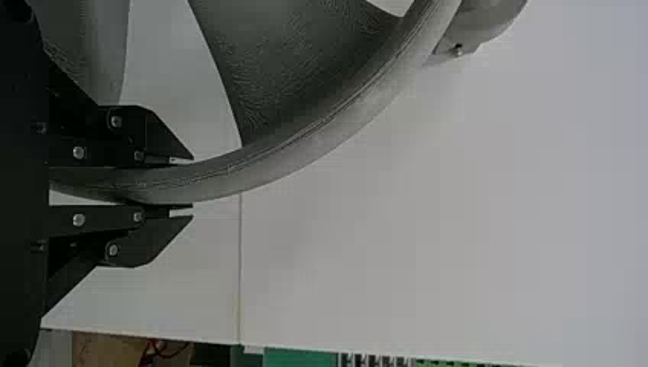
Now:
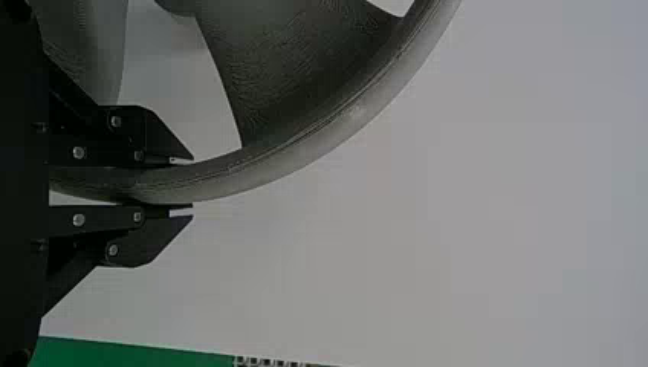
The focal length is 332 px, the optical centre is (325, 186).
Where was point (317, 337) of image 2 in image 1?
[575, 338]
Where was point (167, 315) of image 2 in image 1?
[416, 323]
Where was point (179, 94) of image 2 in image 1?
[414, 109]
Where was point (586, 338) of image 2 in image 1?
out of view
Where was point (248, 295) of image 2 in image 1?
[498, 299]
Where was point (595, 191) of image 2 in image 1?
out of view
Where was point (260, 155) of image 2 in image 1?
moved
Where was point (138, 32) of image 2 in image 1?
hidden
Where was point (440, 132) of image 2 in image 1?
out of view
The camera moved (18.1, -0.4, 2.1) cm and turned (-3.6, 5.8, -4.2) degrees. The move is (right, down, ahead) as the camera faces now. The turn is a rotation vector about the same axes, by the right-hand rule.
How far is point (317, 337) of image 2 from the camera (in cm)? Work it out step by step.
In image 1: (575, 338)
Lens distortion: small
With the camera's turn undone = (575, 338) rotated by (3.6, -5.8, 4.2) degrees = (511, 320)
Disparity in x = 511 - 317 = 194 px
Pixels from centre = 511 - 325 = 186 px
Depth = (focal length × move right - pixels from centre × move ahead) / disparity = (332 × 18.1 - 186 × 2.1) / 194 = (6009.2 - 390.6) / 194 = 5618.6 / 194 = 29.0 cm
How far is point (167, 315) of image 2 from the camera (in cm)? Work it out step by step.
In image 1: (416, 323)
Lens distortion: small
With the camera's turn undone = (416, 323) rotated by (3.6, -5.8, 4.2) degrees = (370, 301)
Disparity in x = 370 - 167 = 203 px
Pixels from centre = 370 - 325 = 45 px
Depth = (focal length × move right - pixels from centre × move ahead) / disparity = (332 × 18.1 - 45 × 2.1) / 203 = (6009.2 - 94.5) / 203 = 5914.7 / 203 = 29.1 cm
